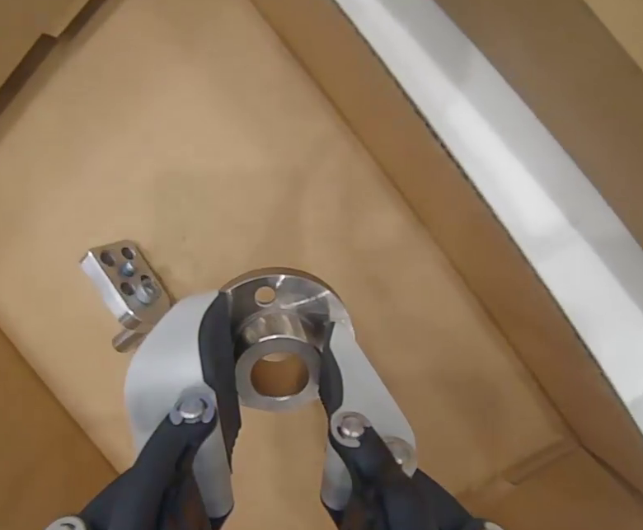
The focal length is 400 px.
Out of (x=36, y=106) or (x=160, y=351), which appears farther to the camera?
(x=36, y=106)

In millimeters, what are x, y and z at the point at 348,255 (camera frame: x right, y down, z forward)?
(10, -4, 164)

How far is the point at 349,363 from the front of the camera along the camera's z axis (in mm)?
113

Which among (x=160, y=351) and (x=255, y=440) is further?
(x=255, y=440)

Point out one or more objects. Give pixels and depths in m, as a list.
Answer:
- box [227, 141]: 0.162 m
- hub [276, 325]: 0.126 m

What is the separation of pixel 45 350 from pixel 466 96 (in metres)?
0.215

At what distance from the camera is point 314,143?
0.528ft

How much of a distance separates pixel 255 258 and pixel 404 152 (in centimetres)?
6.7

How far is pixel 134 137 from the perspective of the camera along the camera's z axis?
16.3cm

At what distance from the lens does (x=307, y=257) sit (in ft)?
0.538

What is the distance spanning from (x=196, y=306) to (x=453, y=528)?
0.087 m

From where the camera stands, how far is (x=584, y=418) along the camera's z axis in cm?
15.4

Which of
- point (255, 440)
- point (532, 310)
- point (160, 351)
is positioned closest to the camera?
point (160, 351)

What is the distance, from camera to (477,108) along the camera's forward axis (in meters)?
0.166

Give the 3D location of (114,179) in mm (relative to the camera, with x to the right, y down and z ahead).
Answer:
(-88, -38, 164)

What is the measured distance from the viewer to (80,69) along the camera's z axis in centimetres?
16.1

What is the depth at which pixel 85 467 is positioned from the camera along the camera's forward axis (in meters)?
0.163

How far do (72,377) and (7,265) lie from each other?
2.47 inches
